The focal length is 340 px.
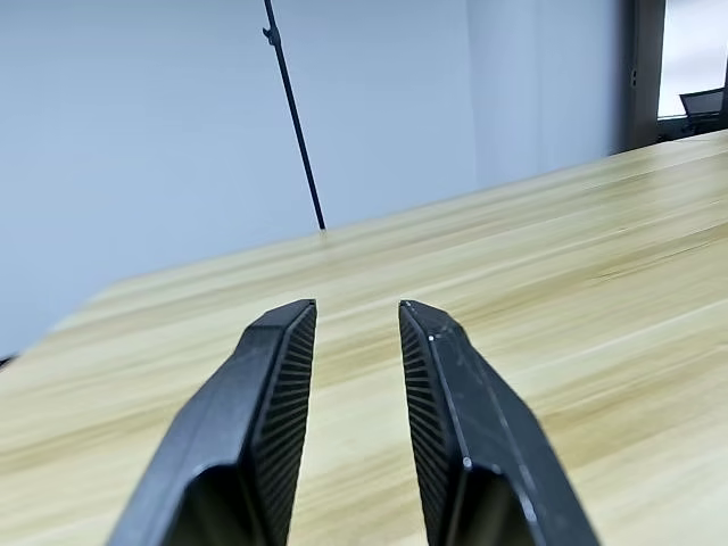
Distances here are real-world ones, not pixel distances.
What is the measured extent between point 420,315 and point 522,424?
32mm

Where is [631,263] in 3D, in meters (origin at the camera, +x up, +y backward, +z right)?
(0.033, -0.396, 0.303)

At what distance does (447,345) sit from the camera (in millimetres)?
68

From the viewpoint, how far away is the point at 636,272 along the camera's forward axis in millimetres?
376

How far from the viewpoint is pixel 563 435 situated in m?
0.223

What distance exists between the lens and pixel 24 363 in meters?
0.486

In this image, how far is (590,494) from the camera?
0.190 metres

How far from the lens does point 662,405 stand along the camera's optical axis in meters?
0.227

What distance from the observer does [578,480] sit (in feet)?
0.650

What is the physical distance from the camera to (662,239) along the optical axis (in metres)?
0.435

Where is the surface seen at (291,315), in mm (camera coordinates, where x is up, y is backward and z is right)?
(-5, -80, -18)

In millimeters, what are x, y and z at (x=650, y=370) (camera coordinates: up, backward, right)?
(-58, -256, 210)

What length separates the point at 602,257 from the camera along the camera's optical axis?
421mm
